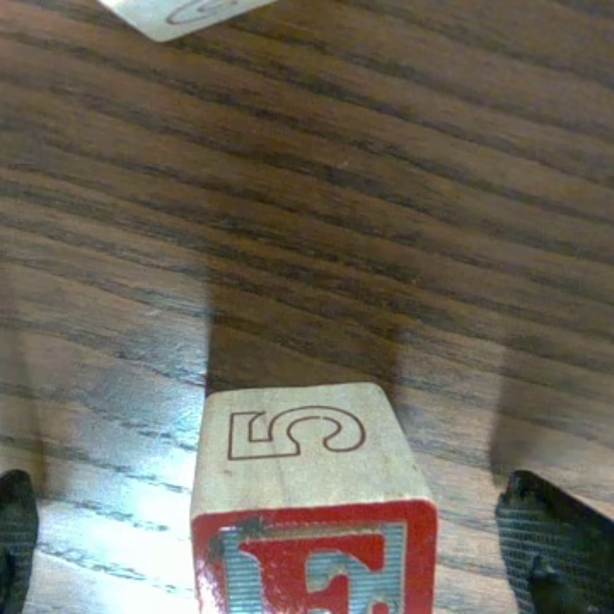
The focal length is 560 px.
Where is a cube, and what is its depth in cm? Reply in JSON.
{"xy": [314, 510], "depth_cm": 6.5}
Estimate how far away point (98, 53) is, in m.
0.075
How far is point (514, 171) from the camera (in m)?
0.080
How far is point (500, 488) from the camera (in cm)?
10.0
